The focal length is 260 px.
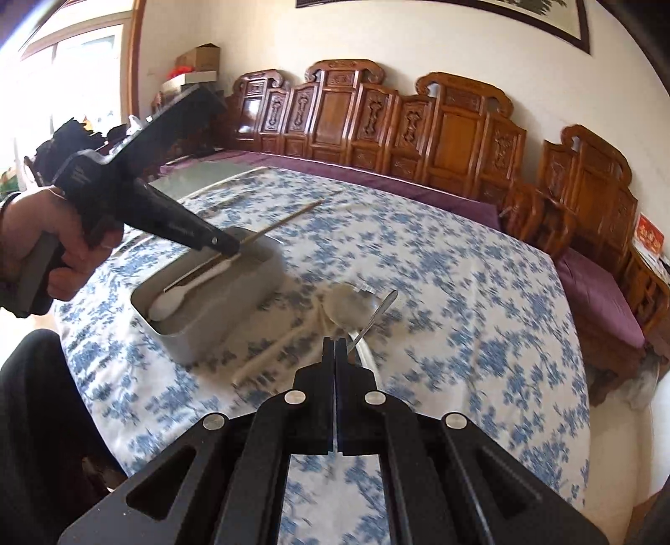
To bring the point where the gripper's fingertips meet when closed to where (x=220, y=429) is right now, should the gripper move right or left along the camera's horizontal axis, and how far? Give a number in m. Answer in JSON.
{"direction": "left", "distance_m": 0.036}

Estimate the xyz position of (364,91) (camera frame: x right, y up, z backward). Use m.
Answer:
(0.172, 1.072, -1.145)

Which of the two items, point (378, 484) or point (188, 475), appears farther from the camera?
point (378, 484)

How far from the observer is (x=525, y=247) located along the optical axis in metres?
0.548

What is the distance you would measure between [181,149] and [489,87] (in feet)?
6.547

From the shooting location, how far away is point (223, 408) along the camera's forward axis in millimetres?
219

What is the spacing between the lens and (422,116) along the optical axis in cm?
107.3

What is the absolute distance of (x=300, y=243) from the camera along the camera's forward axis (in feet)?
1.499

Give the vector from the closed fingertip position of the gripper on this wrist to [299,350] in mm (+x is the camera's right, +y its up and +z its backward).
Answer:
(-40, -40, -155)

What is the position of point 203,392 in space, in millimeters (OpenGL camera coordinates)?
(-136, -114, -229)

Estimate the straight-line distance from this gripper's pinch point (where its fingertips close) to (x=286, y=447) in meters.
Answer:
0.067

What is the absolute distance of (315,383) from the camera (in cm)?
9.2

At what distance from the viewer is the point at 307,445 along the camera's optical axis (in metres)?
0.069

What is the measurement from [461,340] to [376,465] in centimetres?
19.7

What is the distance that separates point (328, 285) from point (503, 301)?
0.300m

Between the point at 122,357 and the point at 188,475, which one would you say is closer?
the point at 188,475

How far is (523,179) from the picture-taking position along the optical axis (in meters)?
0.954

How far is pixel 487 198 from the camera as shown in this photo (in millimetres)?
1069

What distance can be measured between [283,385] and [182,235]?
17.6 centimetres

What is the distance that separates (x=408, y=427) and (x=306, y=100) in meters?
1.740

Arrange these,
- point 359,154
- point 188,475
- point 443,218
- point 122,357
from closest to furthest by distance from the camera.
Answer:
point 188,475
point 122,357
point 443,218
point 359,154

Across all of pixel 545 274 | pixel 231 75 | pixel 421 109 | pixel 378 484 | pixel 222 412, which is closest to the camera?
pixel 378 484

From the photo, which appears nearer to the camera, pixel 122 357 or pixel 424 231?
pixel 122 357

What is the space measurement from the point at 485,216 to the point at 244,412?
1123mm

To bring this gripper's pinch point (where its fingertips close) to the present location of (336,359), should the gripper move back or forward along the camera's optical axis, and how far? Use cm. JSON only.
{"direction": "back", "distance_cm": 2.3}

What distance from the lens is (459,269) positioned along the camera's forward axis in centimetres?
43.4

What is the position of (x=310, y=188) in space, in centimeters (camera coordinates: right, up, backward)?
(-6.5, 26.4, -68.5)
